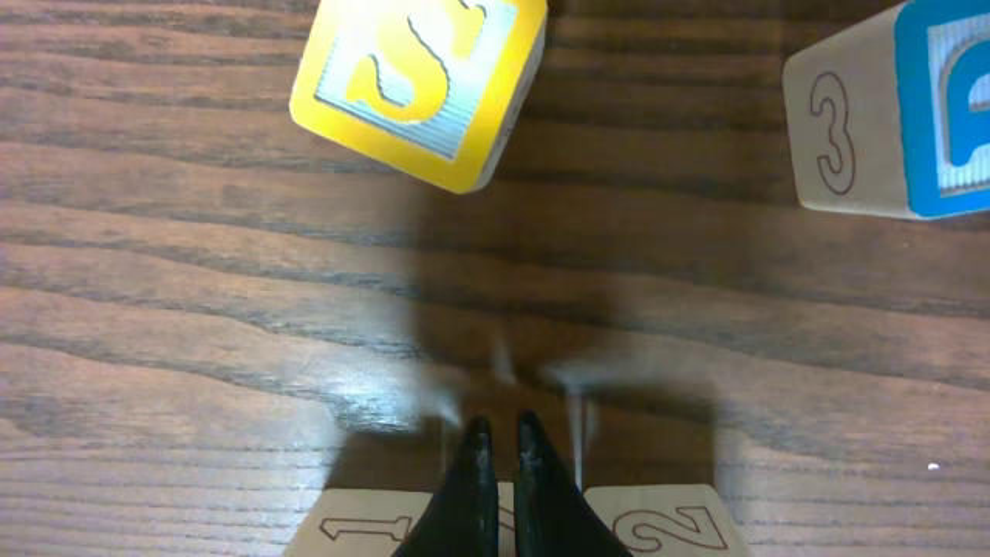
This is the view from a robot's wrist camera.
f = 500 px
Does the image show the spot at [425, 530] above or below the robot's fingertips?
below
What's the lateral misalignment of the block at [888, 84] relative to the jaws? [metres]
right: 0.055
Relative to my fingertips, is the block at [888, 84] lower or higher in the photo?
higher
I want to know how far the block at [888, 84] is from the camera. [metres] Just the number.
0.068
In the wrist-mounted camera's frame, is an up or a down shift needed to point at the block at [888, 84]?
up
